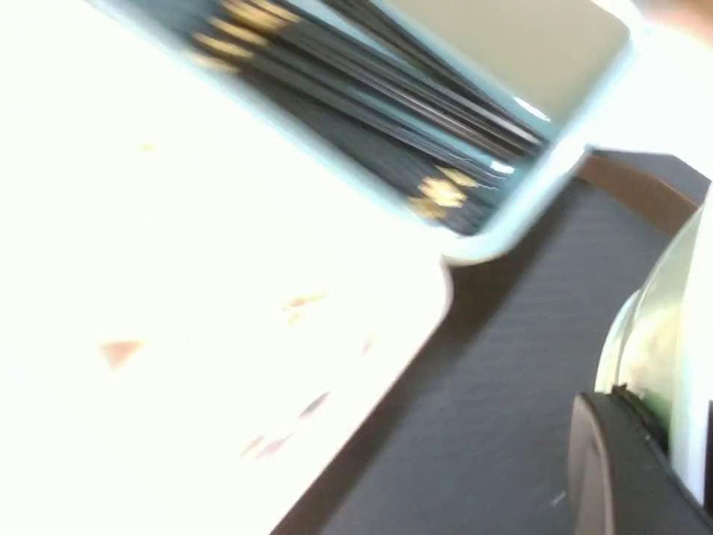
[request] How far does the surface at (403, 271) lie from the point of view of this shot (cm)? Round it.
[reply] 37 cm.
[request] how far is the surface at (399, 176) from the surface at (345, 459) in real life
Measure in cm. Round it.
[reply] 19 cm.
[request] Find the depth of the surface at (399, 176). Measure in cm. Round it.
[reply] 45 cm.
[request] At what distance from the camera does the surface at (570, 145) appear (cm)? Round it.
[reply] 38 cm.
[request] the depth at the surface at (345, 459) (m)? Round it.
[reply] 0.38 m.
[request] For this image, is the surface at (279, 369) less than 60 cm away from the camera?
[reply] Yes.
